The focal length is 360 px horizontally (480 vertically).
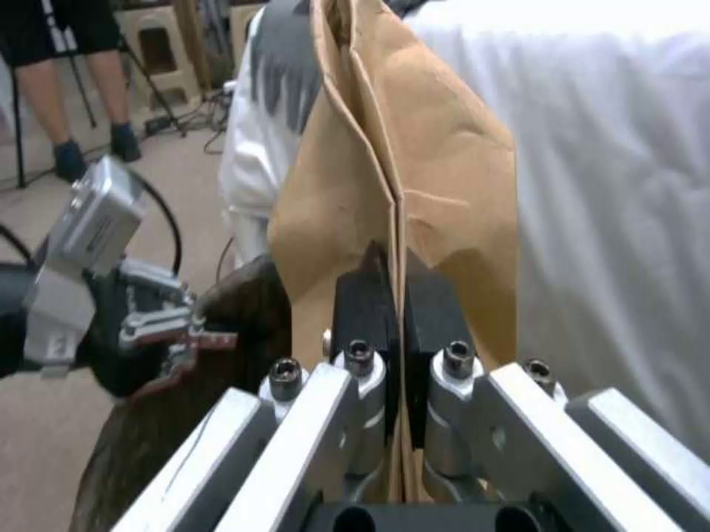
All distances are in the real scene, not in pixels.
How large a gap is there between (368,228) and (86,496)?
21.9 cm

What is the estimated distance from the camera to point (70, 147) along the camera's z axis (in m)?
1.477

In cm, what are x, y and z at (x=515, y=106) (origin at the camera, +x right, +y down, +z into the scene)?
(13.5, -10.1, 30.7)

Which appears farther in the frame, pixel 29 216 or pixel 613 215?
pixel 29 216

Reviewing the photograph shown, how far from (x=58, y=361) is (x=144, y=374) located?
4.6 centimetres

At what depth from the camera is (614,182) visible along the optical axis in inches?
10.30

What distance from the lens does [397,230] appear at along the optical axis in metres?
0.126

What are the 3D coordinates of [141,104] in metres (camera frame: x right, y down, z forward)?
(-1.283, -0.715, 2.139)

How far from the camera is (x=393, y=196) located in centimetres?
13.1

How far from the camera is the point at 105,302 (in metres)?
0.226

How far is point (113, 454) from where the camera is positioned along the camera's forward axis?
23.1 cm

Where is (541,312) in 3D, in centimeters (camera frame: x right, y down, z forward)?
(16.5, 3.2, 32.3)

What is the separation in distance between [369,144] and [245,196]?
0.691 meters

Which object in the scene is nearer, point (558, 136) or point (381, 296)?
point (381, 296)

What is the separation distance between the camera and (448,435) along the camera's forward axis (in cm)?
9.3

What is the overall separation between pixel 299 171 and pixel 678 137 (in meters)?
0.246

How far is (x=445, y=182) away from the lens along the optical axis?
0.511ft

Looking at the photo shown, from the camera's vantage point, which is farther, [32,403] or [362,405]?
[32,403]

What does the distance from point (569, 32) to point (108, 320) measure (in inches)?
14.15

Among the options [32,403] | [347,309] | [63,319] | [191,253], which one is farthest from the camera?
[191,253]

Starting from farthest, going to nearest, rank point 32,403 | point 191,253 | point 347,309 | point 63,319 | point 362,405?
point 191,253 > point 32,403 > point 63,319 > point 347,309 > point 362,405

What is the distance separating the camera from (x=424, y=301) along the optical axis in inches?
4.35

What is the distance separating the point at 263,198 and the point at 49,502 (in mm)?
547
